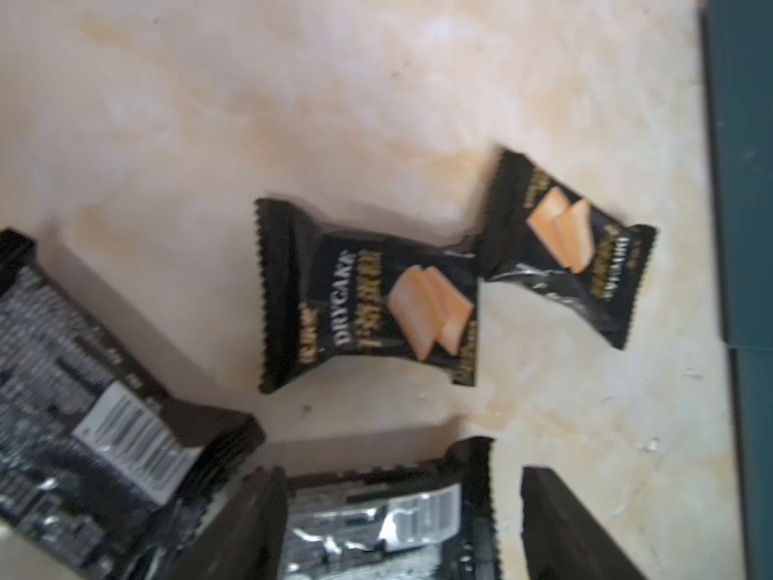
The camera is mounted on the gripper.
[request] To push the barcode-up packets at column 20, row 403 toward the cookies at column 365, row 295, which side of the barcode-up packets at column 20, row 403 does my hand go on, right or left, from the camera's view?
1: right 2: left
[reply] 2
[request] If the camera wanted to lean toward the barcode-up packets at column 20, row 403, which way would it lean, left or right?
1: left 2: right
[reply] 1
